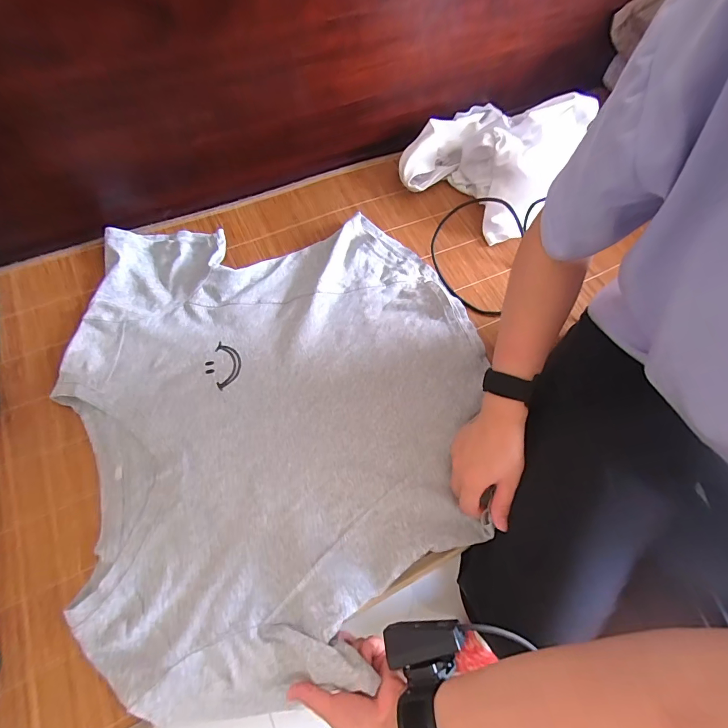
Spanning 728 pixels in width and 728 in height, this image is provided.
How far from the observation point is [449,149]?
0.605m

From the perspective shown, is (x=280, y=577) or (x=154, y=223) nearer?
(x=280, y=577)

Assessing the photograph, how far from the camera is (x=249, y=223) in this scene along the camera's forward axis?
580mm

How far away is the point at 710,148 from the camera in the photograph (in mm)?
197

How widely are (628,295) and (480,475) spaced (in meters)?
0.217

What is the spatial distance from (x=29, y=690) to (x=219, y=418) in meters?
0.296

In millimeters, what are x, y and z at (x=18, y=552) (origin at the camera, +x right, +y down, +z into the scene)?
(-368, 201, 391)

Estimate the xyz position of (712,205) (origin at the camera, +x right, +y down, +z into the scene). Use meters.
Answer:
(0.196, -0.089, 0.211)

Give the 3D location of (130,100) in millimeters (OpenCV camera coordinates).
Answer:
(-265, -299, 407)

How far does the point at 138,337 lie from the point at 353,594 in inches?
16.20

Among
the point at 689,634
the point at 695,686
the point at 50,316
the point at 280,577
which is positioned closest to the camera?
the point at 695,686

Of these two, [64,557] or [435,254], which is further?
[435,254]

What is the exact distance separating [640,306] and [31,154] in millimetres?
686

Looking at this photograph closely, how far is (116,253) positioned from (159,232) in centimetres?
7.4

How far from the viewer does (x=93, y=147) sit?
462mm

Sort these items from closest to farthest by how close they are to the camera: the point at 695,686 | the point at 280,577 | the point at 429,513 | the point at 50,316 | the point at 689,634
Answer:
the point at 695,686 → the point at 689,634 → the point at 280,577 → the point at 429,513 → the point at 50,316

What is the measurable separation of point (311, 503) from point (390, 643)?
0.495ft

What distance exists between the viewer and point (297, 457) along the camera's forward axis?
45.0 cm

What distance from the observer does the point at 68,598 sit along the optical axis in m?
0.379

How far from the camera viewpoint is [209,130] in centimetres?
47.6

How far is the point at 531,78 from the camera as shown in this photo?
63.7 centimetres

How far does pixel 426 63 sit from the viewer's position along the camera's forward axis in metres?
0.530
